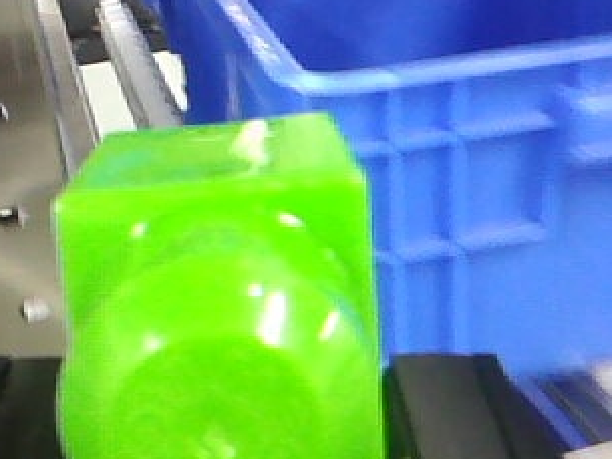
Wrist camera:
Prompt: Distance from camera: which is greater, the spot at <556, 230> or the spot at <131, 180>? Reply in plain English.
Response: Seen from the camera, of the spot at <556, 230> and the spot at <131, 180> the further one is the spot at <556, 230>.

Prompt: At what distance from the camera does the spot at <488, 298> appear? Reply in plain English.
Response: The scene depth at the spot at <488, 298> is 0.42 m.

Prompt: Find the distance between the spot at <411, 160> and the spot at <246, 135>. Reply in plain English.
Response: The vector from the spot at <411, 160> to the spot at <246, 135> has a length of 0.27 m.

